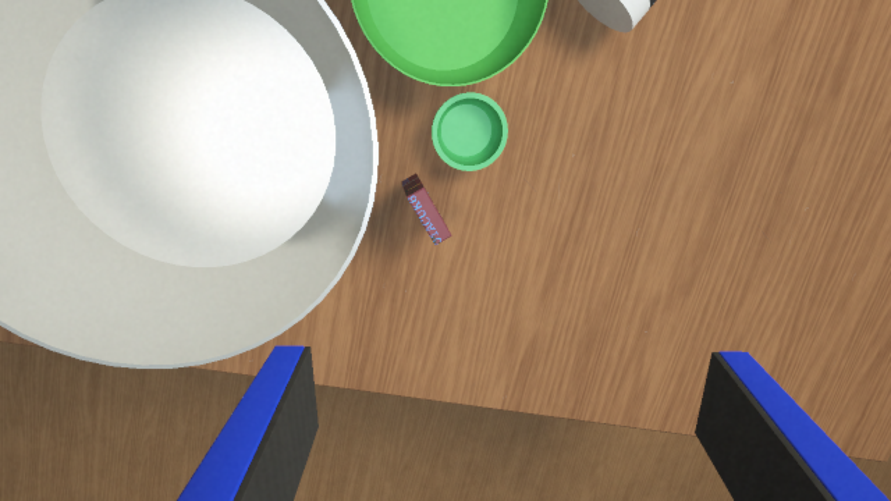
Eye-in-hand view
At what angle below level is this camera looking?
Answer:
72 degrees.
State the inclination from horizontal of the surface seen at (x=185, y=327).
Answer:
77 degrees.
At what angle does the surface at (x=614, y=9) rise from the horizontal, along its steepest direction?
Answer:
90 degrees.
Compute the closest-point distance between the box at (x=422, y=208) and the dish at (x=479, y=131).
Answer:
0.020 m.
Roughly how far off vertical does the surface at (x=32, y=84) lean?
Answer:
18 degrees.
